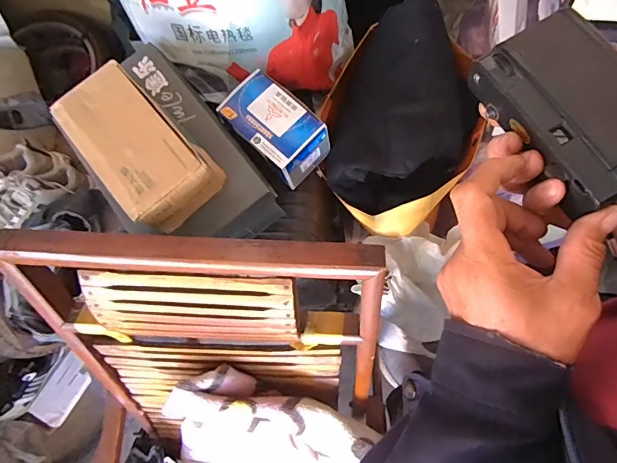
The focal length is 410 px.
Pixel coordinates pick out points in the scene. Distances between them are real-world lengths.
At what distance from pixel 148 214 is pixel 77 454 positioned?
96.1cm

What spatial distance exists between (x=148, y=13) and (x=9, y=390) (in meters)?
0.988

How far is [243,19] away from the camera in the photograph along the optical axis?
54.3 cm

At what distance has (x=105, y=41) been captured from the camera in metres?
1.136

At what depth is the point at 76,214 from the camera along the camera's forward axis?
704mm

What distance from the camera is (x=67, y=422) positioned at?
1095 millimetres

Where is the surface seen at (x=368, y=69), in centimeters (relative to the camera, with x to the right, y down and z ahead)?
(9.1, -24.3, 60.8)

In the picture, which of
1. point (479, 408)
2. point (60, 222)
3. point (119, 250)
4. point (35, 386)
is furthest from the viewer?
point (35, 386)

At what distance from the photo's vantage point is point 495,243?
0.750ft

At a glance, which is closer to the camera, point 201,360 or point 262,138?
point 262,138

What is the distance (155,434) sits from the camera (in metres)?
0.782

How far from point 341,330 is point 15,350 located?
806mm

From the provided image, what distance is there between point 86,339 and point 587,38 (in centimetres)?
63.1

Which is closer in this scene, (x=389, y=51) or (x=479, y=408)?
(x=479, y=408)

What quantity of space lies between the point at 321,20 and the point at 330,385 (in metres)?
0.559

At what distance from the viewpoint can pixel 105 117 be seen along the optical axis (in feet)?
1.649

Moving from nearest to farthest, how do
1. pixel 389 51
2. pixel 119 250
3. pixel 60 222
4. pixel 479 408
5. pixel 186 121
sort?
pixel 479 408, pixel 119 250, pixel 186 121, pixel 389 51, pixel 60 222

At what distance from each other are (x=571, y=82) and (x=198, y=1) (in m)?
0.463

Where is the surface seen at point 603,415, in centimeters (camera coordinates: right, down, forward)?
(16.5, 10.2, 21.8)

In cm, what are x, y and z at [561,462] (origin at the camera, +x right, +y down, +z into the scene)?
(13.0, 11.9, 20.3)

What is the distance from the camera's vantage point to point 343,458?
638mm

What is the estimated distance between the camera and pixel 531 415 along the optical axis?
21.6 centimetres

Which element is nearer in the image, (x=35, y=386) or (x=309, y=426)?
(x=309, y=426)
